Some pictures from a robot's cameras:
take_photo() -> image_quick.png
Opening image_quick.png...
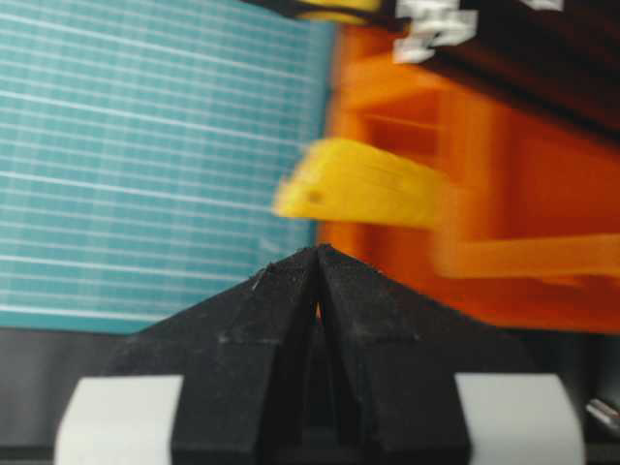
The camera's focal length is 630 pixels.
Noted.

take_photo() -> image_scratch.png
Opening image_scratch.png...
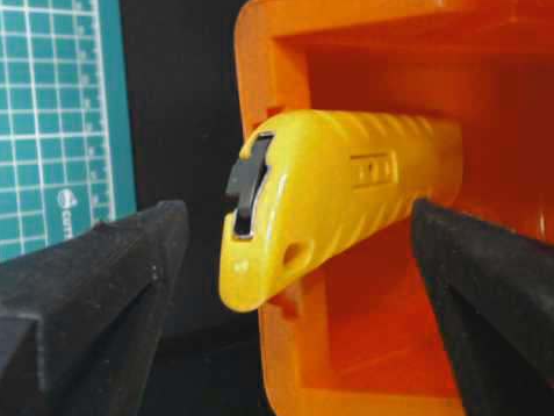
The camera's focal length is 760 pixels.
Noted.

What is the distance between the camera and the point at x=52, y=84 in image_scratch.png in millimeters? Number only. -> 299
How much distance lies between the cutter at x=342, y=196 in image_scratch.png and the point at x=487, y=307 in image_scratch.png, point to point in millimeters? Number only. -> 61
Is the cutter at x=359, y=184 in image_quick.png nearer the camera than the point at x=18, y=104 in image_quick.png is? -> Yes.
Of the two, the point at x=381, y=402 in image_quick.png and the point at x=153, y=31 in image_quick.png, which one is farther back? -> point at x=153, y=31 in image_quick.png
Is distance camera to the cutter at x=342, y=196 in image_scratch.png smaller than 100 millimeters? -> No.
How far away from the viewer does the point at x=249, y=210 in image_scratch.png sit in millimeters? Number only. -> 148
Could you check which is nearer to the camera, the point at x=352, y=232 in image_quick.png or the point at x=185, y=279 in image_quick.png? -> point at x=352, y=232 in image_quick.png
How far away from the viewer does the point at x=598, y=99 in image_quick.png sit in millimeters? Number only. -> 190
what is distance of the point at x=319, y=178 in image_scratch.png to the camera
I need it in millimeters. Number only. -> 159
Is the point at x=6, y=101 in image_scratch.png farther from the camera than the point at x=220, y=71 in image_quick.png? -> No.
